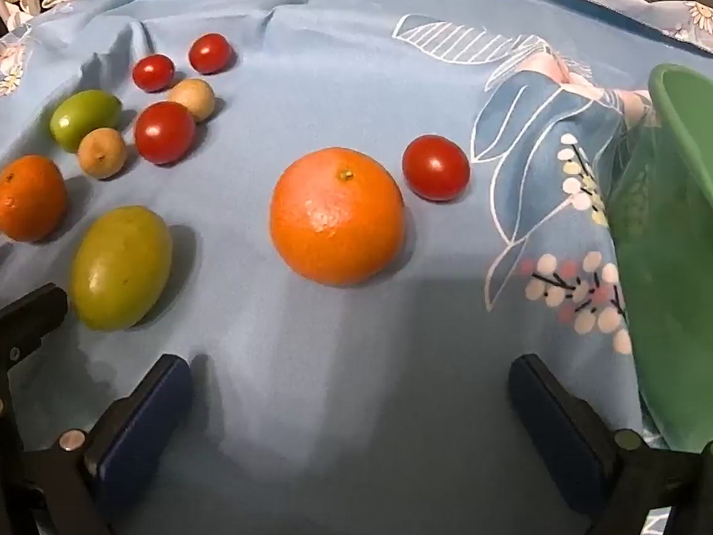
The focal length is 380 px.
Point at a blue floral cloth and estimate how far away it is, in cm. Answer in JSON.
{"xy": [341, 391], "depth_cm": 11.3}
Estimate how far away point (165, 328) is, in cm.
12.2
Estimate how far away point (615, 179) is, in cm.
17.0
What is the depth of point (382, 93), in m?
0.207
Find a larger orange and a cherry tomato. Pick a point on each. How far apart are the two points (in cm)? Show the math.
Larger orange: pixel (338, 217), depth: about 11.0 cm
Cherry tomato: pixel (435, 168), depth: about 14.8 cm
Difference in the image plane: about 4.4 cm
Depth difference = 14.8 - 11.0 = 3.8 cm
Distance = sqrt(difference in the image plane^2 + depth difference^2) = sqrt(4.4^2 + 3.8^2) = 5.8 cm
